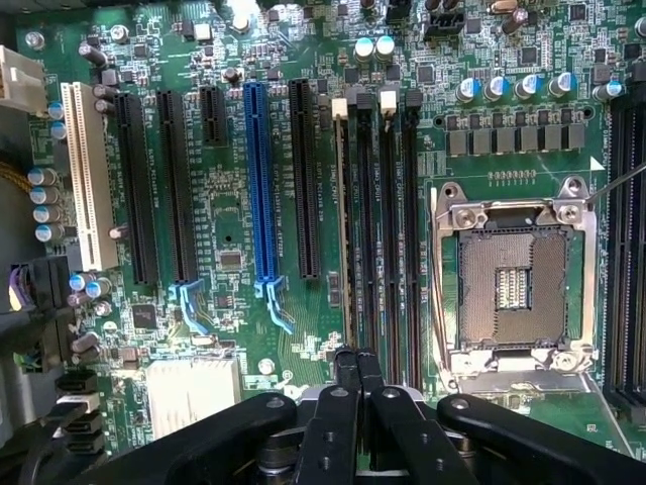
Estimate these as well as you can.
- If the arm must grab whichever item is horizontally nearer the right edge of the image, which does it take, the white clip seen at (x=339, y=104) or the empty CPU socket seen at (x=510, y=287)?
Options: the white clip | the empty CPU socket
- the empty CPU socket
- Using screen coordinates where y increases downward, is the dy needed to move a cursor from the ram seen at (x=344, y=233) to the white clip seen at (x=339, y=104) negative or positive?
Options: negative | positive
- negative
- Someone behind the camera is looking at the ram seen at (x=344, y=233). Which way should they turn their head to see the empty CPU socket seen at (x=510, y=287), left or right?
Options: left | right
- right
- If a loop walks image rows from top to bottom, which of the white clip seen at (x=339, y=104) or the empty CPU socket seen at (x=510, y=287) does it hit last?
Options: the empty CPU socket | the white clip
- the empty CPU socket
